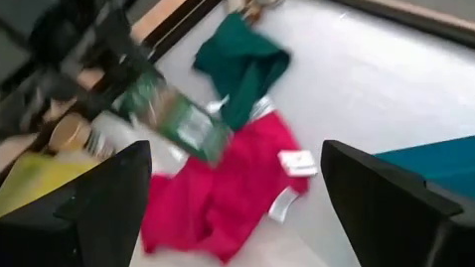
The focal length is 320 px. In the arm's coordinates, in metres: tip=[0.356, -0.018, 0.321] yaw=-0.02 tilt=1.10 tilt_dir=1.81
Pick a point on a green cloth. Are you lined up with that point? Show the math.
Green cloth: at (244, 66)
Going straight down, the gripper lands: below the picture
Gap right in the picture ≈ -0.088 m
Gap up in the picture ≈ 0.327 m
Picture right, in the arm's axes = (cos(yaw), sin(yaw)) = (cos(-0.02), sin(-0.02)) = (1.000, -0.020)
Picture up, in the arm's axes = (-sin(yaw), cos(yaw)) = (0.020, 1.000)
Move = gap right × picture right + gap up × picture up = -0.088 × (1.000, -0.020) + 0.327 × (0.020, 1.000) = (-0.081, 0.329) m
Target = tip + move = (0.356, -0.018) + (-0.081, 0.329) = (0.275, 0.311) m
Length of the move = √((-0.081)² + 0.329²) = 0.339 m
Lined up (within 0.02 m)? 0.339 ≥ 0.02, so no
